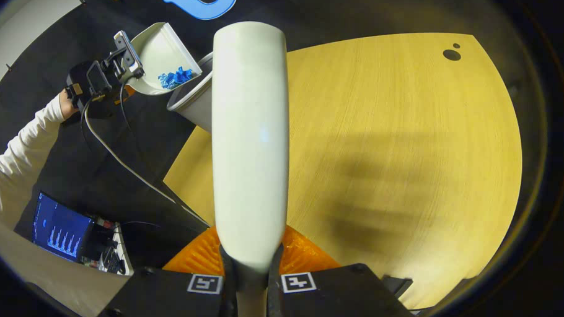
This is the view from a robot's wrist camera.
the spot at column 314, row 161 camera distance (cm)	39
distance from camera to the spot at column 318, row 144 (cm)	40
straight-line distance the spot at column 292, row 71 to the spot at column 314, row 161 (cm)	37
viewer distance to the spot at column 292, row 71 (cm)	58
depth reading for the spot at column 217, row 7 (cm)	48
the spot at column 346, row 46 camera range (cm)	49
